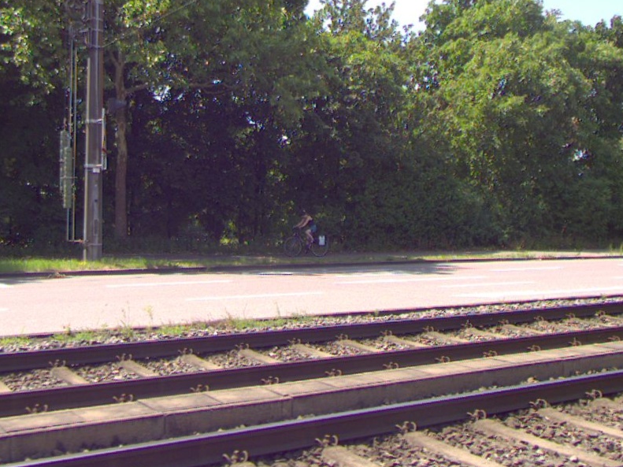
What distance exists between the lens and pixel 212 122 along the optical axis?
27.6 m

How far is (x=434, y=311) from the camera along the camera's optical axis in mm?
10034

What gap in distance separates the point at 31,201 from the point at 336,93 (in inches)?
473

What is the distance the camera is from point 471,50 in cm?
3750

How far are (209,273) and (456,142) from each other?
20265mm

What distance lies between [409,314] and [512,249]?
1997cm

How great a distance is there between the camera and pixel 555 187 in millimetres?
36704

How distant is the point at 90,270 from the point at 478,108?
21.5 m

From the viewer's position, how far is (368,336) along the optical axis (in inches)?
346

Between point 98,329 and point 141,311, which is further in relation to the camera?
point 141,311

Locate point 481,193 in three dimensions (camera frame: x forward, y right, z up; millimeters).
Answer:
(35120, 7290, 1731)

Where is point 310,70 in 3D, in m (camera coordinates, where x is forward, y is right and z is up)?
(24.87, -0.07, 5.01)

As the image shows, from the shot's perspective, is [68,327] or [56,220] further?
[56,220]

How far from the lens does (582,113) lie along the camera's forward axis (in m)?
36.9

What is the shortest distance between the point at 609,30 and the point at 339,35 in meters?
18.0

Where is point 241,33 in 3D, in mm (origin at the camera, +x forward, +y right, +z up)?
(22465, -2071, 5641)

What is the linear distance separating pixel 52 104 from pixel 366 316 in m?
26.0

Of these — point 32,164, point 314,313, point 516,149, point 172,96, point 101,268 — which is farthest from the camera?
point 516,149

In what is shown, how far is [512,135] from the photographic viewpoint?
3581 cm

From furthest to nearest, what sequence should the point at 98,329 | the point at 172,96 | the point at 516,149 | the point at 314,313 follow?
the point at 516,149
the point at 172,96
the point at 314,313
the point at 98,329

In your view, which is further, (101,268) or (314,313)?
(101,268)

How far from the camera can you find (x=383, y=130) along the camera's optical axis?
32555 millimetres

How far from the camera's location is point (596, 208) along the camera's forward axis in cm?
3690
